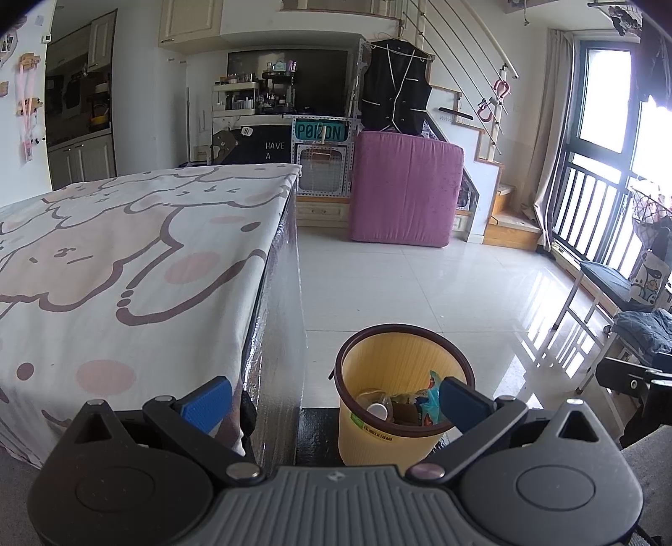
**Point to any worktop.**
<125, 261>

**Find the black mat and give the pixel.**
<317, 432>

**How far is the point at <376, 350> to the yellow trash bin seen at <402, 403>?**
12.0cm

